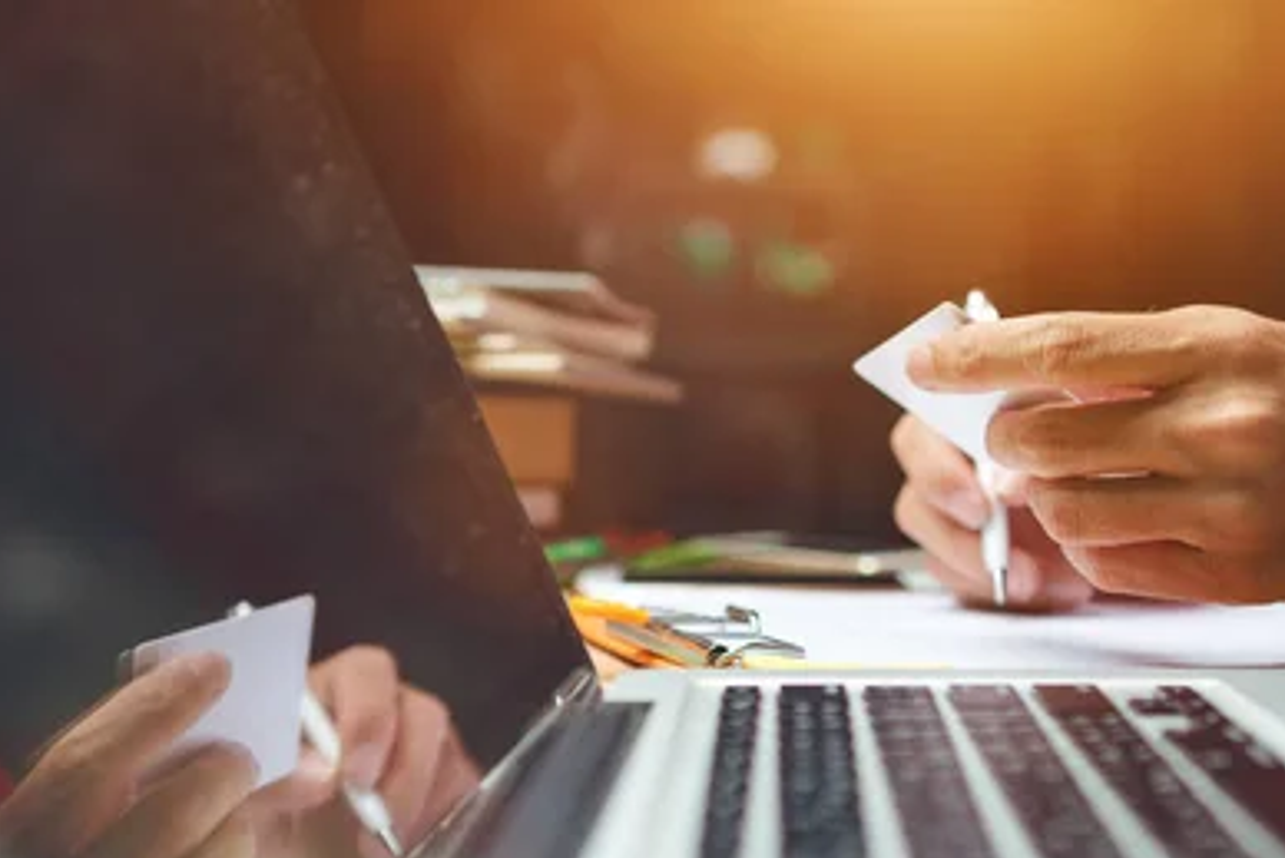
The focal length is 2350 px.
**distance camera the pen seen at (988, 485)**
91.9 cm

